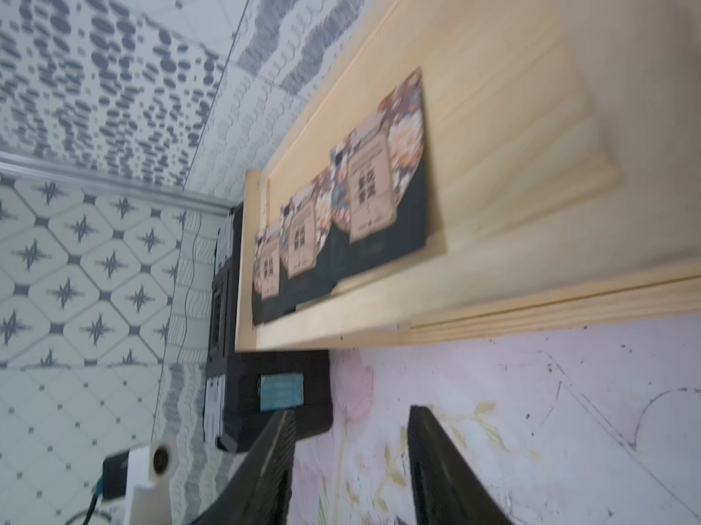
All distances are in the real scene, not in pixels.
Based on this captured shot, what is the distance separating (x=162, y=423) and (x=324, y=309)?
580 mm

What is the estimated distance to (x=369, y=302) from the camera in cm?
15.0

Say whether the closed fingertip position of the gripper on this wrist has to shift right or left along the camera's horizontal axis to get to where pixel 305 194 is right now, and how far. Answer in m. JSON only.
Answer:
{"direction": "left", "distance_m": 0.035}

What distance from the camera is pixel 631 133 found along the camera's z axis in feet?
0.24

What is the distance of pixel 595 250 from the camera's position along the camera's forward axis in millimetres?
77

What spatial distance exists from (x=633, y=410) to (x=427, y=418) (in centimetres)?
23.8

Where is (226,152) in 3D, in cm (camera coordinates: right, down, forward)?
(-22.5, -18.7, 52.6)

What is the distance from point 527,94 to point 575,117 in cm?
1.9

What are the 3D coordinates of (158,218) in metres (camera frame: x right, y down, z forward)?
(-0.420, -0.090, 0.635)

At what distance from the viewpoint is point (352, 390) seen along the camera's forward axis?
48.8 cm

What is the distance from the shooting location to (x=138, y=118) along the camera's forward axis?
0.44 meters

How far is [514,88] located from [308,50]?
31.7cm

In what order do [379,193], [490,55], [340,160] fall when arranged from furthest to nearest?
[340,160] > [379,193] > [490,55]

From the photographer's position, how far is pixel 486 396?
31.0cm

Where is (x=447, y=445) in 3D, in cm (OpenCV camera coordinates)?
(2.5, 4.4, 7.6)

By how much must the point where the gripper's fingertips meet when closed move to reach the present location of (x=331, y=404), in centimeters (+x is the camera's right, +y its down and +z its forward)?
(-3.5, 18.6, 42.8)

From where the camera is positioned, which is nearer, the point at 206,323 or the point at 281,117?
the point at 281,117

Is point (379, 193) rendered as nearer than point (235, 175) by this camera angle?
Yes

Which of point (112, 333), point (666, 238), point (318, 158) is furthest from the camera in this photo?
point (112, 333)

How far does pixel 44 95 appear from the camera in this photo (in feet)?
1.30

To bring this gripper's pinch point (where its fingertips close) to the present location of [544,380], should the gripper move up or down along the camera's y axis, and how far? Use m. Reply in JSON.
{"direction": "down", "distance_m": 0.050}

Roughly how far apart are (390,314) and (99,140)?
0.60 m

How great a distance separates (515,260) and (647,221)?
3.1 cm

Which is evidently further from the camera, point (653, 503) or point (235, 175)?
point (235, 175)

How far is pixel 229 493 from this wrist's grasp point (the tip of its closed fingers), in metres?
0.04

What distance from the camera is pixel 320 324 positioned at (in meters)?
0.19

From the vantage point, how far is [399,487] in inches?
15.23
